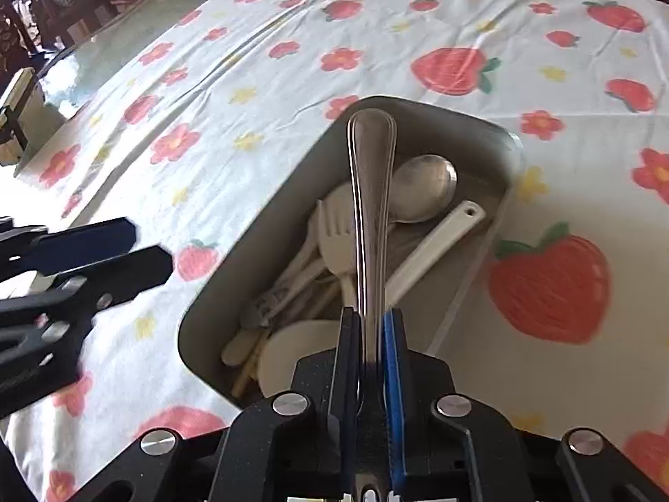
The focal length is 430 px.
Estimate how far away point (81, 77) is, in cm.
54.2
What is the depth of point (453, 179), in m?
0.262
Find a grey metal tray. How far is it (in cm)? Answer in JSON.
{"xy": [263, 250], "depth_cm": 24.4}
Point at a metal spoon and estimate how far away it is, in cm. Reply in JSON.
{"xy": [425, 178], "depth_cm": 26.8}
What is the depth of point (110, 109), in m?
0.446
